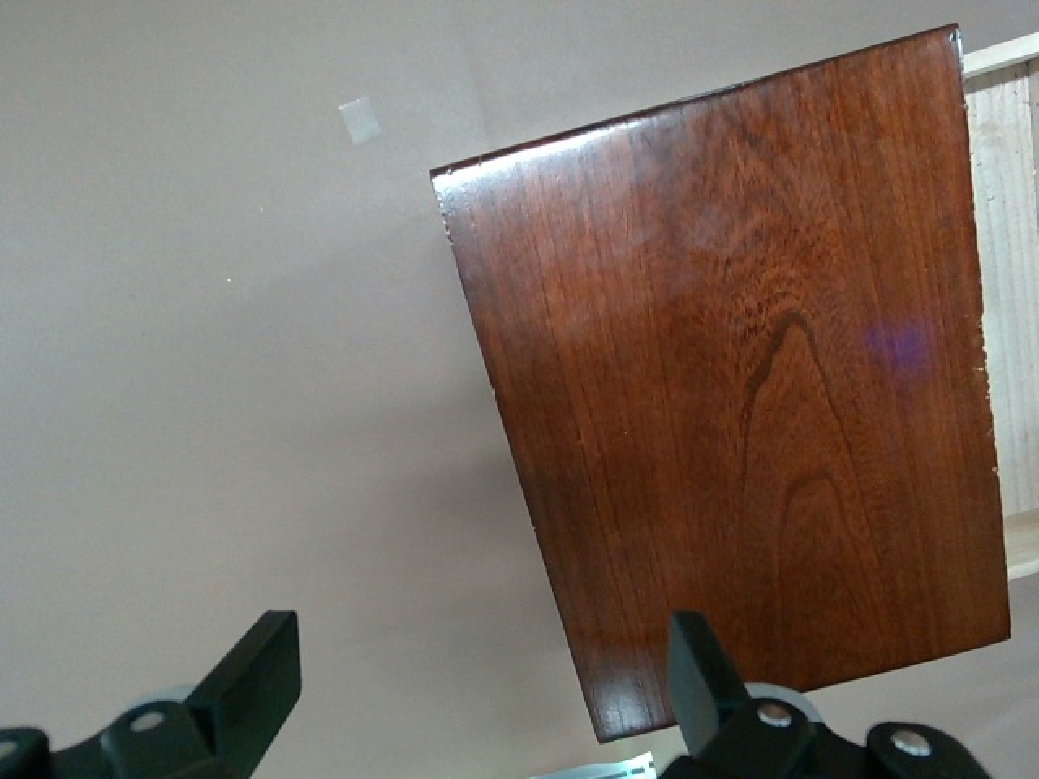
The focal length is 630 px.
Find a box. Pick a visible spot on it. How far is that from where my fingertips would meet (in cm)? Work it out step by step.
Where the fingertips would meet: pixel (485, 634), depth ≈ 16.4 cm
Box: pixel (749, 374), depth ≈ 32.6 cm
Ahead = object depth - fingertip depth = 32.6 - 16.4 = 16.2 cm
Right of the fingertips ≈ 12.7 cm
Down from the fingertips ≈ -7.4 cm
Total distance = √(ahead² + right² + down²) = √(16.2² + 12.7² + (-7.4)²) = 21.9 cm
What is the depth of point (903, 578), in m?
0.359
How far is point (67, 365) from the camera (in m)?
0.522
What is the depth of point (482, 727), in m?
0.617
